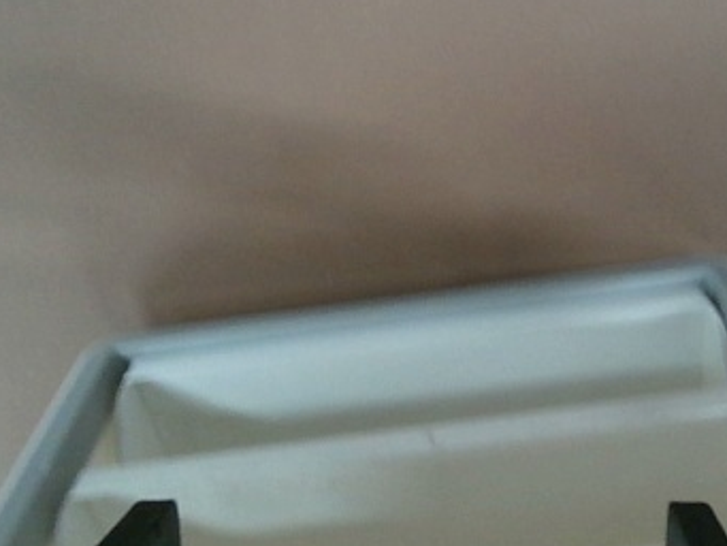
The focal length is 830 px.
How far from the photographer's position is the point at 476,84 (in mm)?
317

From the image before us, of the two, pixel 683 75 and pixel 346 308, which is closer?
pixel 683 75

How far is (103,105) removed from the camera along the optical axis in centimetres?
33.8

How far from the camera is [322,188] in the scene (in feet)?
1.137

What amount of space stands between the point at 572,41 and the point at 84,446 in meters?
0.244

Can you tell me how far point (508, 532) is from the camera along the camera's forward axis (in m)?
0.307

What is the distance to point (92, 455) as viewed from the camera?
33.8 cm

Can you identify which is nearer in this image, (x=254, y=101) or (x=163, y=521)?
(x=163, y=521)

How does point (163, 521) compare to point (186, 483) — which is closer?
point (163, 521)

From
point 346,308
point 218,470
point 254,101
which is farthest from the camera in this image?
point 346,308

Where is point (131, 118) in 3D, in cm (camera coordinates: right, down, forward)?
(-9.1, -6.2, 33.9)

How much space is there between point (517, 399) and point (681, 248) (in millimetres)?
98

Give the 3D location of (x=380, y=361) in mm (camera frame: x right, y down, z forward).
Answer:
(8, 38, 360)

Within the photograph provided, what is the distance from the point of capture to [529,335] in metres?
0.349

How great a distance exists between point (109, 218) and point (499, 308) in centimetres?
16.9

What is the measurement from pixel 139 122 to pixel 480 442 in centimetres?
18.3

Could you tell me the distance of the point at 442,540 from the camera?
0.311 meters

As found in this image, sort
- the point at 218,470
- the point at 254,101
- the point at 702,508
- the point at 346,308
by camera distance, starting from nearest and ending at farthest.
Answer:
the point at 702,508, the point at 218,470, the point at 254,101, the point at 346,308

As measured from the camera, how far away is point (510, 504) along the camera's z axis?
0.984ft

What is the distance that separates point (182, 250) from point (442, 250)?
0.112 metres

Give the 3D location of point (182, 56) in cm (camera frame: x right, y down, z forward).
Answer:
(-6.8, -8.3, 32.4)

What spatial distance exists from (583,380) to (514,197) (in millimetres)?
88

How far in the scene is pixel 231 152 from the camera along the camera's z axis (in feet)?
1.123
